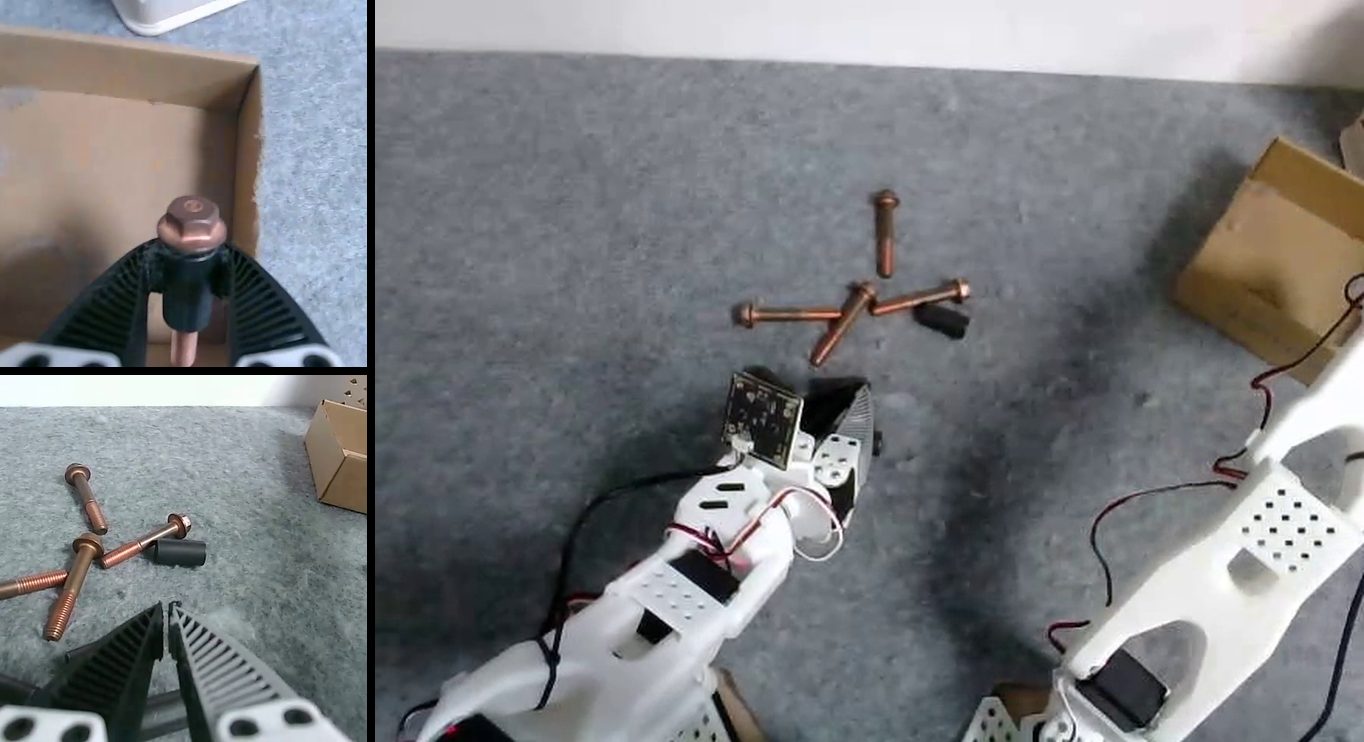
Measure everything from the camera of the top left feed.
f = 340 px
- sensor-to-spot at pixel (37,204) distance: 206 mm.
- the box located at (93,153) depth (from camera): 216 mm.
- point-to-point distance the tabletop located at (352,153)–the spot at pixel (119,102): 155 mm.
